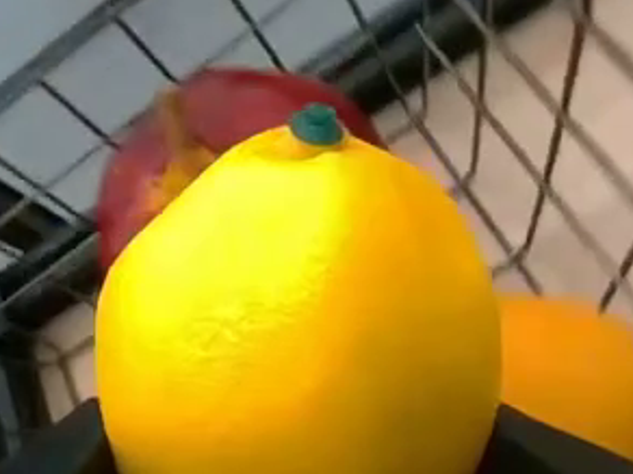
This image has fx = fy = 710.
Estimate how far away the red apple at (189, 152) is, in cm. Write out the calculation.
Real size ≈ 6.4 cm
Endpoints: (98, 193), (335, 87)
Size in pixels = √((335 - 98)² + (193 - 87)²) = 260 px
Distance = focal length · real size / size in pixels = 710 · 6.4 / 260 = 17.5 cm
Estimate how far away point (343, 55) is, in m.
0.224
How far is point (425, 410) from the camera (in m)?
0.080
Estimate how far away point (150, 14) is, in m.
1.458
